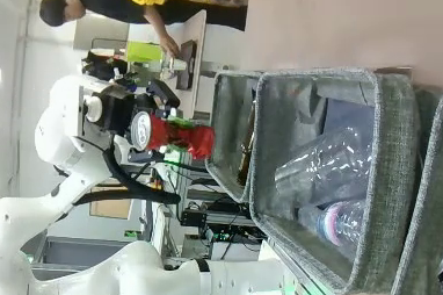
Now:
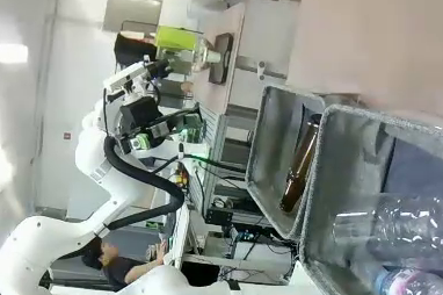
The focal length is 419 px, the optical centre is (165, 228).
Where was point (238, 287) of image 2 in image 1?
[207, 268]
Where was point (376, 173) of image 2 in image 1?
[312, 132]
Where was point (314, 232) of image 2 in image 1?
[261, 189]
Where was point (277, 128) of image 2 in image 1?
[231, 112]
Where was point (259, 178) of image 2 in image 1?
[218, 159]
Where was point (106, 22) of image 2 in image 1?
[76, 41]
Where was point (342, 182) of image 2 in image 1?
[283, 143]
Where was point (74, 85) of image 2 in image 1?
[48, 104]
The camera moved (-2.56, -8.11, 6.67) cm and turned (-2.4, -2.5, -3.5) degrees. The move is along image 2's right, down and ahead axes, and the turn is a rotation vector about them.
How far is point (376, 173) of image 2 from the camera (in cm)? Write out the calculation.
Match in image 1: (312, 132)
Lens distortion: too large to triangulate
Depth ≈ 51.1 cm
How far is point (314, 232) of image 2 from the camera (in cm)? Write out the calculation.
Match in image 1: (261, 189)
Lens distortion: too large to triangulate
Depth ≈ 55.8 cm
